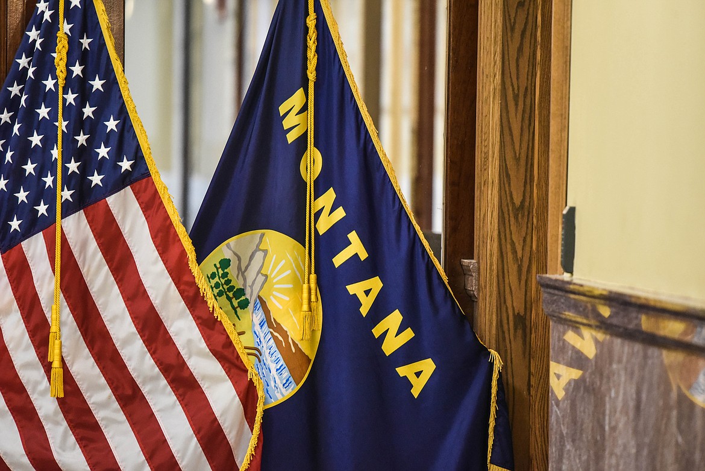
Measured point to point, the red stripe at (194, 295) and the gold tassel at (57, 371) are 0.4 m apart.
